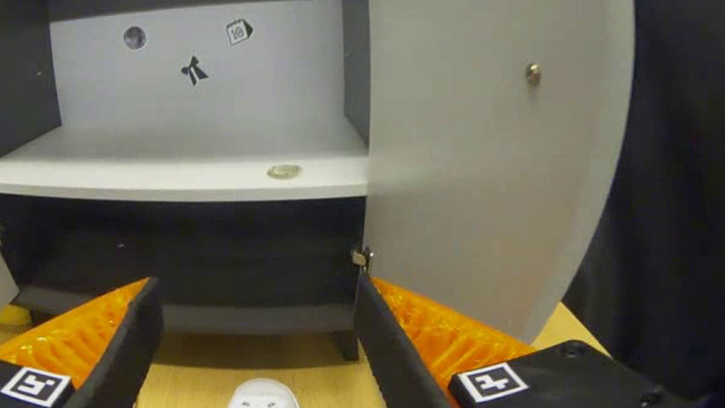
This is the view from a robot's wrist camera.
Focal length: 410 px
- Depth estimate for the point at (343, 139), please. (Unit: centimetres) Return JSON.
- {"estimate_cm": 51}
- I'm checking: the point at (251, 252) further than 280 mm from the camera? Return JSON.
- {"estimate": true}
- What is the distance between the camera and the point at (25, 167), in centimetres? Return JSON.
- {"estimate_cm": 34}
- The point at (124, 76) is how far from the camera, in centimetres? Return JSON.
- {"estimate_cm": 51}
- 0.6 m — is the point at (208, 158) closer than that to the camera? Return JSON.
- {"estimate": true}
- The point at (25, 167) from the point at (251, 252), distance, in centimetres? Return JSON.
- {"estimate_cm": 34}
